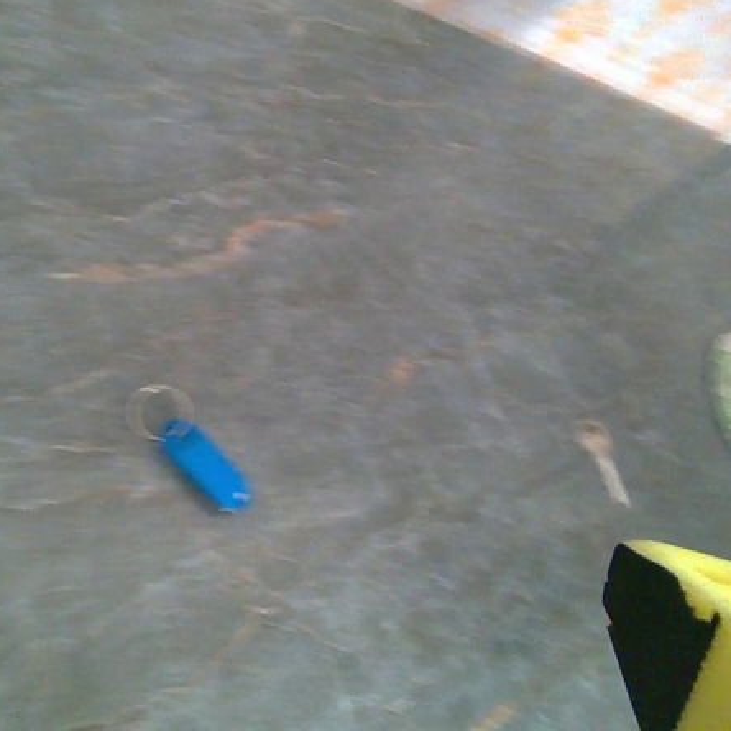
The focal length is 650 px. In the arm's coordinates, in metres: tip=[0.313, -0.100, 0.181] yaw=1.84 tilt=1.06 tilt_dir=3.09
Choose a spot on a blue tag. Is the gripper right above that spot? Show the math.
Blue tag: pixel (188, 447)
Where the gripper would land: (55, 654)
Offset right in the image ≈ 0.041 m
Offset up in the image ≈ 0.080 m
Image right, in the arm's axes = (cos(yaw), sin(yaw)) = (cos(1.84), sin(1.84)) = (-0.266, 0.964)
Image up, in the arm's axes = (-sin(yaw), cos(yaw)) = (-0.964, -0.266)
Move = offset right × image right + offset up × image up = 0.041 × (-0.266, 0.964) + 0.080 × (-0.964, -0.266) = (-0.088, 0.018) m
Target = tip + move = (0.313, -0.100) + (-0.088, 0.018) = (0.225, -0.082) m
Distance to move = √((-0.088)² + 0.018²) = 0.090 m
Lined up (within 0.02 m)? 0.090 ≥ 0.02, so no
